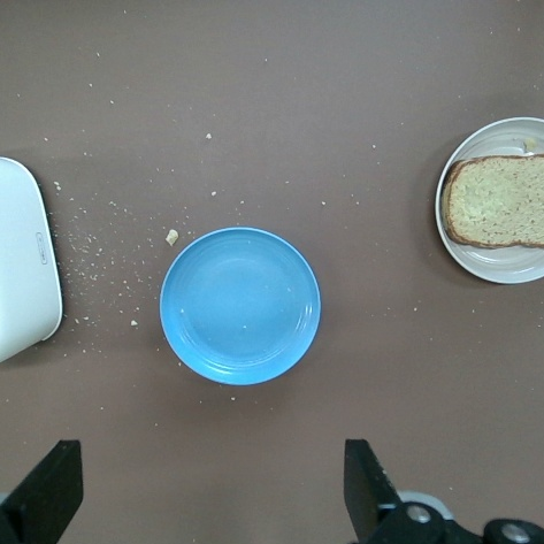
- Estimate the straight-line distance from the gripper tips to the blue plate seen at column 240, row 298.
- Approximately 40 cm
